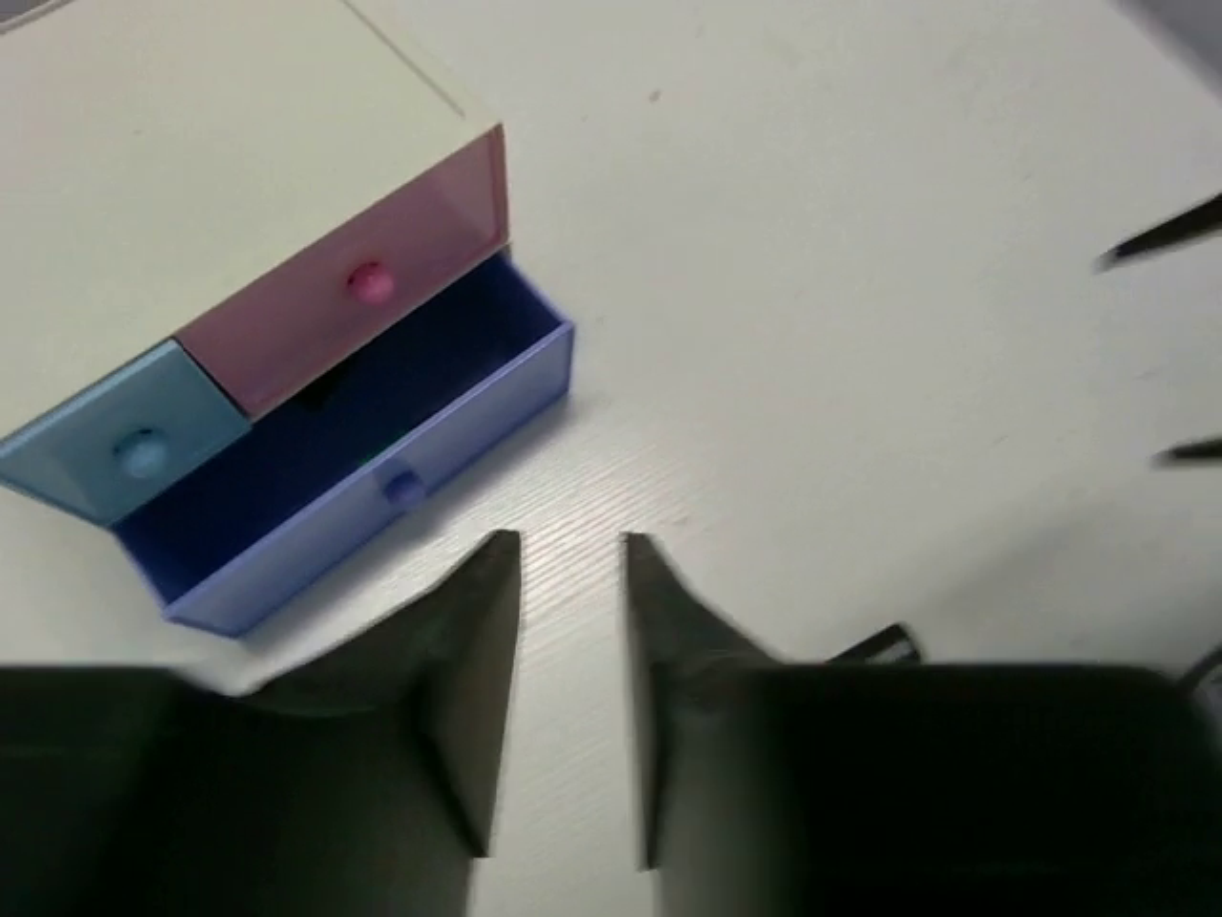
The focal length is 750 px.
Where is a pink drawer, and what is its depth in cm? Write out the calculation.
Pixel: (337, 295)
Opposite edges: (214, 377), (503, 184)
Size in pixels = sqrt((503 - 214)^2 + (377 - 184)^2) = 348 px
Physical size: about 14.7 cm
Distance = focal length * physical size / size in pixels = 750 * 14.7 / 348 = 31.7 cm
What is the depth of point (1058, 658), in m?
0.398
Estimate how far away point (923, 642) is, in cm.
39.8
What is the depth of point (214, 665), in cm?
37.6
